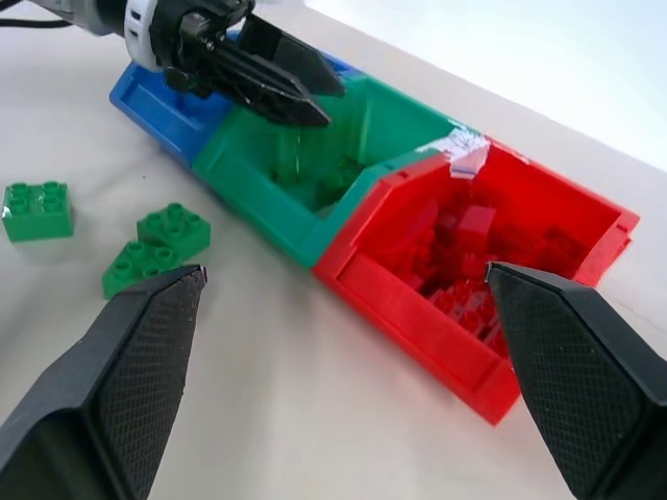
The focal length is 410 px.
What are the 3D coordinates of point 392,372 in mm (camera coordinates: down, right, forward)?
(67, 35, 221)

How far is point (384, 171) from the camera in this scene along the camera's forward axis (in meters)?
0.236

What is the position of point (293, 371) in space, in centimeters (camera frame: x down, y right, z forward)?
(6.3, -1.7, 21.1)

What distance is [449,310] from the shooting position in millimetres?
218

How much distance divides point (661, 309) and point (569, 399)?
0.312 metres

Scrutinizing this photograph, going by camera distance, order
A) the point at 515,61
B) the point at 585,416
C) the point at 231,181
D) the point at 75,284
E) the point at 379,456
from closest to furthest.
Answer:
the point at 585,416
the point at 379,456
the point at 75,284
the point at 231,181
the point at 515,61

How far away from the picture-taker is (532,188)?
0.960 feet

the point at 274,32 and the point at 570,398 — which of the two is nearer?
the point at 570,398

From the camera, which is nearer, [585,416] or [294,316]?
[585,416]

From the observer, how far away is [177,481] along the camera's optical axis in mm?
163

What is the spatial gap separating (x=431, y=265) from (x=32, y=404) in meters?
0.223

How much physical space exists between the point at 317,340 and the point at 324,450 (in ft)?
0.196

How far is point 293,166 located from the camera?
322 millimetres

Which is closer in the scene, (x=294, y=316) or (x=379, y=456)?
(x=379, y=456)

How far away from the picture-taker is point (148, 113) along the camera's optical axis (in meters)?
0.308

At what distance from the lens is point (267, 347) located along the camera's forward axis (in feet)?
0.718

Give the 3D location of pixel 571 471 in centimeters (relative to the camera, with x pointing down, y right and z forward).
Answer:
(3.8, 4.2, 7.0)

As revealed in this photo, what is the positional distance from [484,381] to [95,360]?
0.175m

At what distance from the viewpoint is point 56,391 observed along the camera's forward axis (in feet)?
0.179

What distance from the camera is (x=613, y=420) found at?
0.060 meters

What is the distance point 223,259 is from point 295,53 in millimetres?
142

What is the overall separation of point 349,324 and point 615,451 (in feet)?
0.606

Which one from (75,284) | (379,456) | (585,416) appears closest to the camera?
(585,416)
